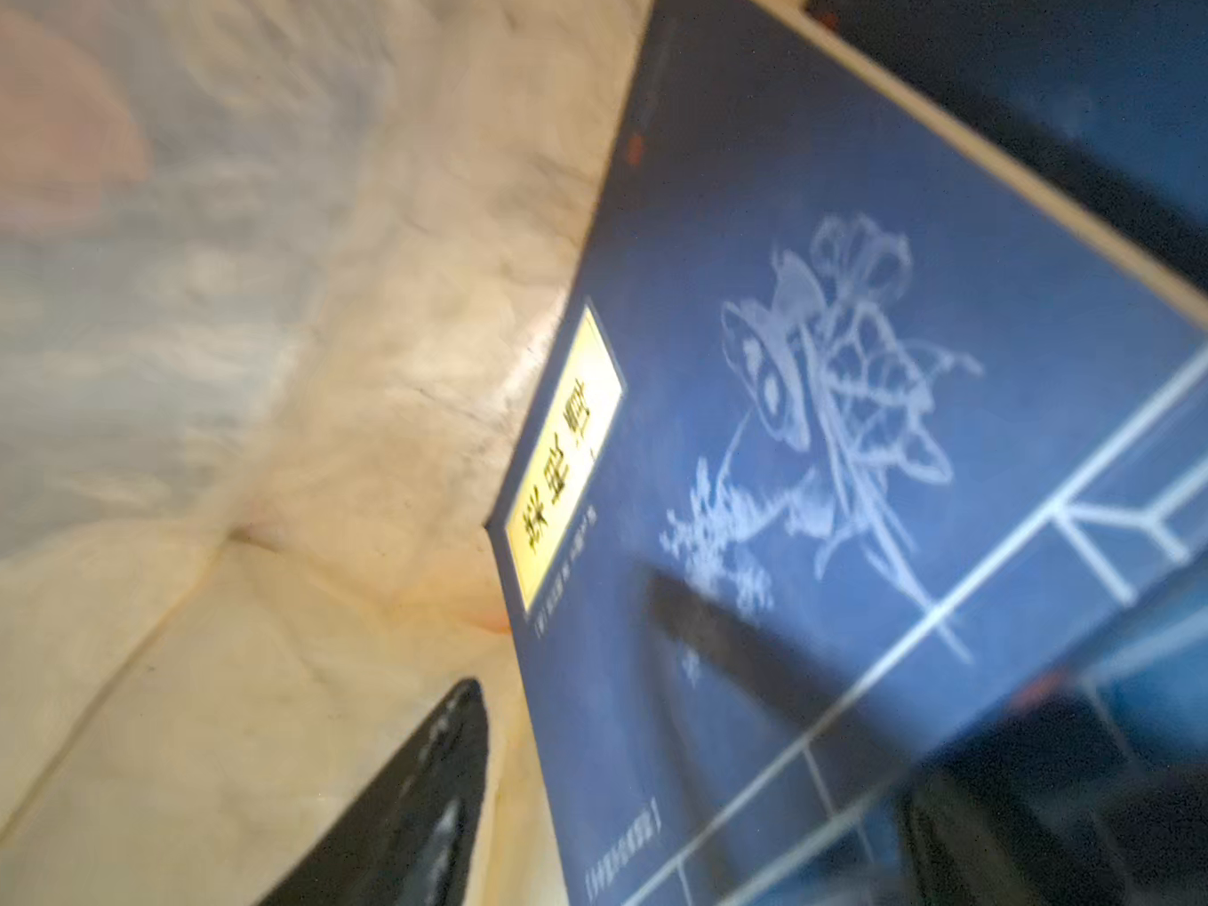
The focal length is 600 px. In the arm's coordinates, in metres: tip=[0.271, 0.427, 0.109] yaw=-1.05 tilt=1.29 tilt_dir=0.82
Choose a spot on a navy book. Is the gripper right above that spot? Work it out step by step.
Navy book: at (814, 391)
Going straight down, the gripper lands at: (729, 721)
Gap right in the image ≈ 0.039 m
Gap up in the image ≈ 0.032 m
Image right, in the arm's axes = (cos(yaw), sin(yaw)) = (cos(-1.05), sin(-1.05)) = (0.498, -0.867)
Image up, in the arm's axes = (-sin(yaw), cos(yaw)) = (0.867, 0.498)
Move = gap right × image right + gap up × image up = 0.039 × (0.498, -0.867) + 0.032 × (0.867, 0.498) = (0.047, -0.018) m
Target = tip + move = (0.271, 0.427) + (0.047, -0.018) = (0.318, 0.409) m
Length of the move = √(0.047² + (-0.018)²) = 0.050 m
Lined up (within 0.02 m)? 0.050 ≥ 0.02, so no
